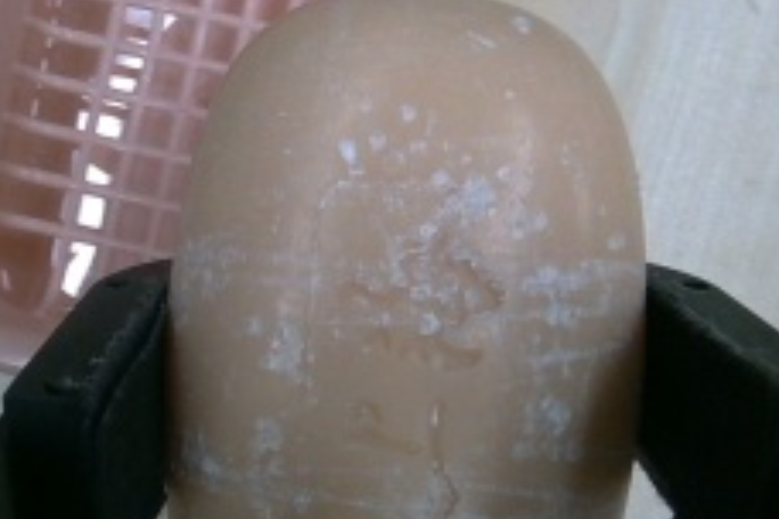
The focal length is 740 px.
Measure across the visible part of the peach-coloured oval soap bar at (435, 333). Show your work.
Real size ≈ 5.2 cm
Endpoints: (171, 329), (639, 337)
Size in pixels = sqrt((639 - 171)^2 + (337 - 329)^2) = 468 px
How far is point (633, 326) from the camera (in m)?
0.082
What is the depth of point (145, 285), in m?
0.089
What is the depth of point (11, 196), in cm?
14.8
